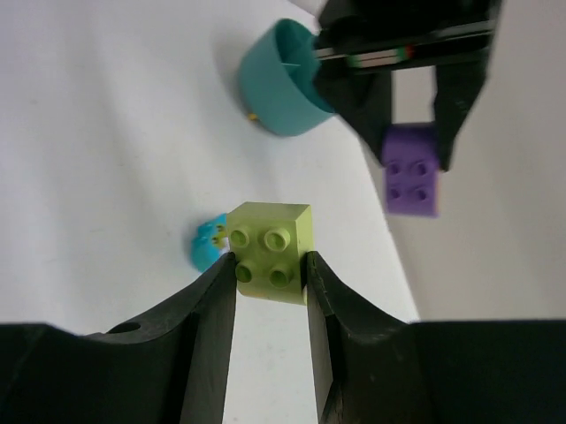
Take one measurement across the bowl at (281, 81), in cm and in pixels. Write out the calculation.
Physical span ≈ 14.3 cm
Opposite edges: (268, 30), (294, 135)
Span in pixels = √((294 - 268)² + (135 - 30)²) = 108 px
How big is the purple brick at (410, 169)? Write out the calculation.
Physical span ≈ 5.6 cm
Opposite edges: (410, 124), (410, 215)
Span in pixels = 215 - 124 = 91 px
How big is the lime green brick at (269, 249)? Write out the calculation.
Physical span ≈ 4.0 cm
Opposite edges: (268, 298), (271, 203)
Span in pixels = √((271 - 268)² + (298 - 203)²) = 95 px
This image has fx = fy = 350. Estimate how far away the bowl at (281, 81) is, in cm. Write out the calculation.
Depth = focal length × physical span / span in pixels = 350 × 14.3 / 108 = 46.3 cm
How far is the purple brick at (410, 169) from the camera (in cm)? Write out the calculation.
Depth = focal length × physical span / span in pixels = 350 × 5.6 / 91 = 21.5 cm
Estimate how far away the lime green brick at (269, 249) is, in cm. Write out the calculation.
Depth = focal length × physical span / span in pixels = 350 × 4.0 / 95 = 14.7 cm
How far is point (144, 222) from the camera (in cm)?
33.9
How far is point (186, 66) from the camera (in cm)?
44.2
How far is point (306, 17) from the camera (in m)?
0.75
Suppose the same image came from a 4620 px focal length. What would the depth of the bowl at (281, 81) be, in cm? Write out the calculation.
Depth = focal length × physical span / span in pixels = 4620 × 14.3 / 108 = 611.7 cm
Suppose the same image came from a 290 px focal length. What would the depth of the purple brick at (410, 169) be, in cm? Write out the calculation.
Depth = focal length × physical span / span in pixels = 290 × 5.6 / 91 = 17.8 cm
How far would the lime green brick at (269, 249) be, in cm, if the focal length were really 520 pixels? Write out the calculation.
Depth = focal length × physical span / span in pixels = 520 × 4.0 / 95 = 21.9 cm
